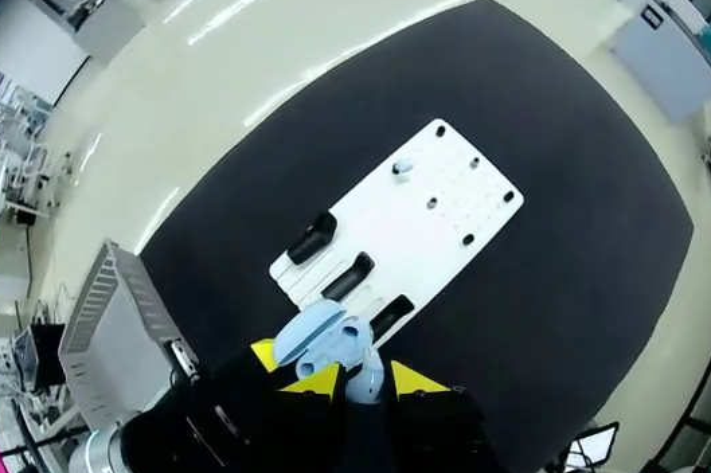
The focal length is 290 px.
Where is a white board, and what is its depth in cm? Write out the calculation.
Position in the image: (410, 233)
Edges: (352, 189), (444, 287)
Size in pixels = sqrt((444 - 352)^2 + (287 - 189)^2) = 134 px
Actual size ≈ 15.9 cm
Depth = focal length * actual size / size in pixels = 290 * 15.9 / 134 = 34.4 cm
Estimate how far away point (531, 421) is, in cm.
30.1
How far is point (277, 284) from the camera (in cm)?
33.5
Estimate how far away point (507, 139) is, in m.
0.34
